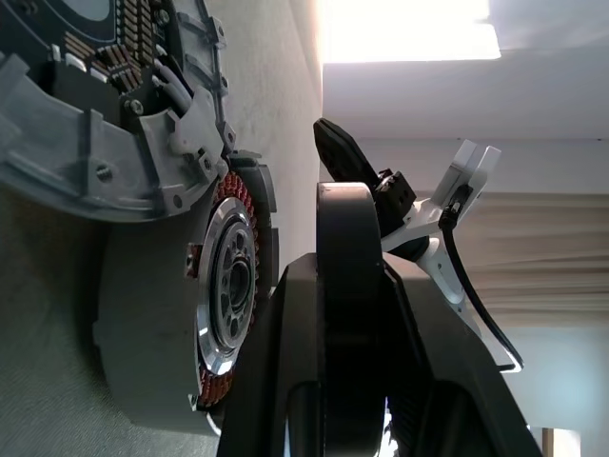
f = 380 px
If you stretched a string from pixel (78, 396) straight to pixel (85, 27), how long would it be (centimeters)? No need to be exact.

Best guess: 10cm.

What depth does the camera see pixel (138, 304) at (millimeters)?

104mm or so.

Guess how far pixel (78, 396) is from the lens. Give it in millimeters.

Roughly 109mm.

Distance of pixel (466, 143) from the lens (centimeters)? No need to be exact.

I'd estimate 26cm.

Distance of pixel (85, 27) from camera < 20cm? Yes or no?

Yes.

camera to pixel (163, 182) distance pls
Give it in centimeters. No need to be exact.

I'd say 9cm.

